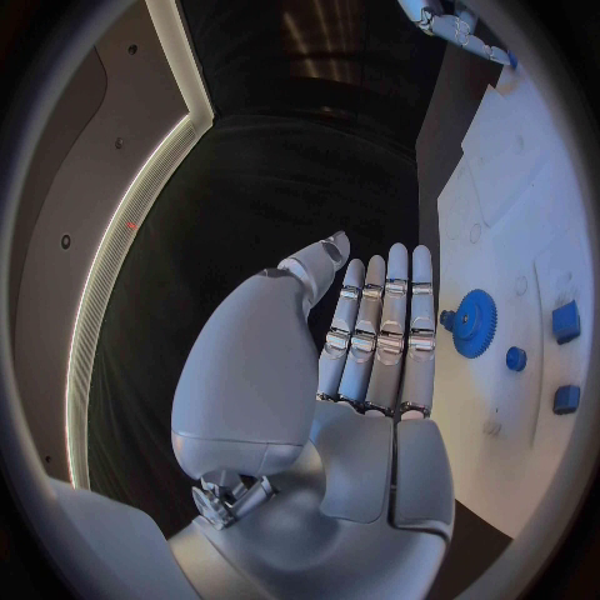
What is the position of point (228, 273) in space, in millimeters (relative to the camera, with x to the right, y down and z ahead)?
(-296, -90, 640)

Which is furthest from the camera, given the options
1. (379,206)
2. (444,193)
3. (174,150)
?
(174,150)

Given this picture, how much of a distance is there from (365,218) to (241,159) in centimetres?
74.8

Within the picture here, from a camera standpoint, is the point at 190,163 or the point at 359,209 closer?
the point at 359,209

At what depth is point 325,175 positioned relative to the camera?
70.0cm

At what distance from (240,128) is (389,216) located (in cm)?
113.4

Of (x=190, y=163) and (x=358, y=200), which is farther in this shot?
(x=190, y=163)

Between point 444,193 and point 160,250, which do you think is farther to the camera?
point 160,250

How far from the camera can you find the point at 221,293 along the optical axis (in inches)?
24.50

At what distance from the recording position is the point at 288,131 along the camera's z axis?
0.834 metres

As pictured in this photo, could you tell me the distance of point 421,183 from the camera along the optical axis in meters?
0.331

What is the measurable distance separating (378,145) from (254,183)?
68.1 centimetres

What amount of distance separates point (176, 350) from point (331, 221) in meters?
0.775

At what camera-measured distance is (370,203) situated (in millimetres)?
636

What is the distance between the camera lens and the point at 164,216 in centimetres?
81.0

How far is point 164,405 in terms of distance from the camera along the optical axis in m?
0.552

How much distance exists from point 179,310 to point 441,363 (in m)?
0.862

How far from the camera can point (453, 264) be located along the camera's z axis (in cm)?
19.0

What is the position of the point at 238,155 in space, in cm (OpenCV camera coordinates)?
(-38.5, -70.3, 84.0)

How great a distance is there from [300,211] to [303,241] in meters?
0.121

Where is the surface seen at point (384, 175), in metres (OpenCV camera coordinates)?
(0.389, -0.475, 0.665)

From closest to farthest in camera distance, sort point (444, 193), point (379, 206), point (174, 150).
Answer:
point (444, 193)
point (379, 206)
point (174, 150)

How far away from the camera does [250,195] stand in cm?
72.8
